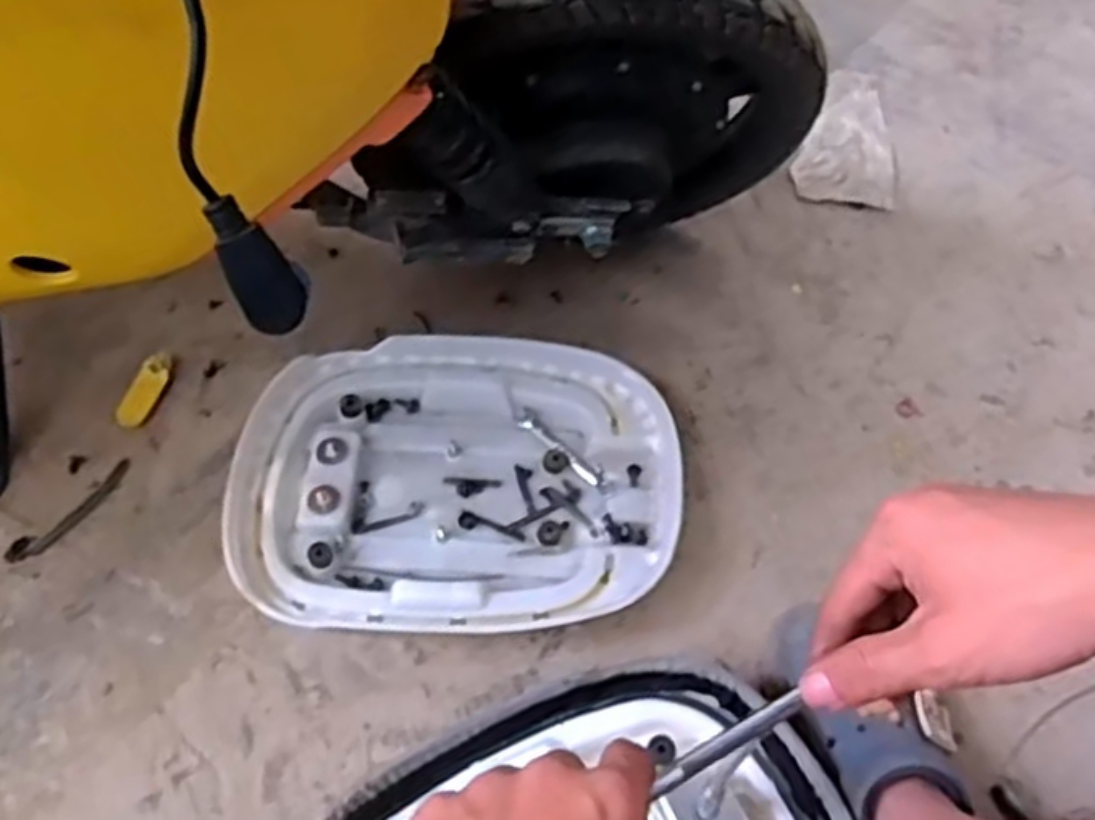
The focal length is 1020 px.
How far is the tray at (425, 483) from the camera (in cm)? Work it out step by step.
Edge pixels: (226, 483), (684, 483)
Physical size ≈ 38.1 cm
Apparent size = 684 − 226 = 458 px
Depth = focal length × physical size / apparent size = 1020 × 38.1 / 458 = 84.9 cm
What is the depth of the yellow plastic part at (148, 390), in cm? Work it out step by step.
Edge pixels: (168, 353), (124, 428)
Physical size ≈ 7.8 cm
Apparent size = √((168 − 124)² + (428 − 353)²) = 87 px
Depth = focal length × physical size / apparent size = 1020 × 7.8 / 87 = 91.4 cm
